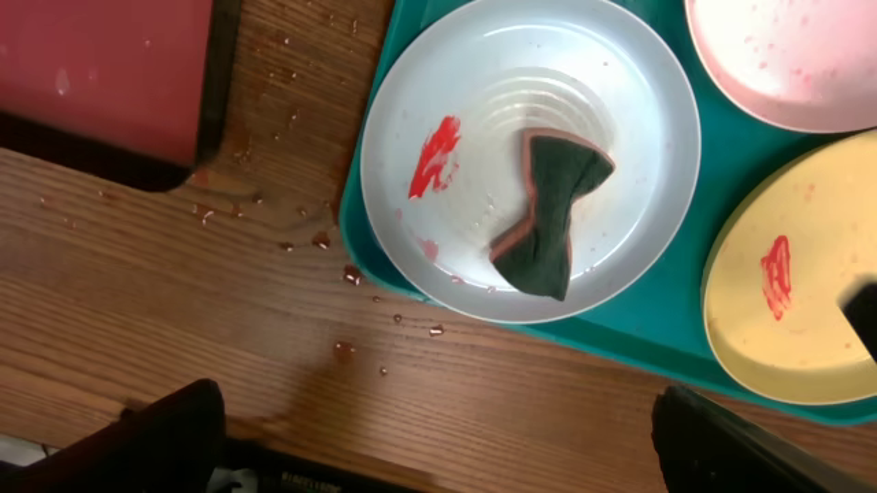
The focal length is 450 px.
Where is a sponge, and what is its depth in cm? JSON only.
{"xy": [567, 169], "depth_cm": 23.3}
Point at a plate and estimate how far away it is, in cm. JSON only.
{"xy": [522, 63], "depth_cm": 24.3}
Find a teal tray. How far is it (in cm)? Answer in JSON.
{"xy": [640, 330], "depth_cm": 30.6}
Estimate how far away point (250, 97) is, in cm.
25.4
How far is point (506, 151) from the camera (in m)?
0.261
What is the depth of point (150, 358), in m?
0.318
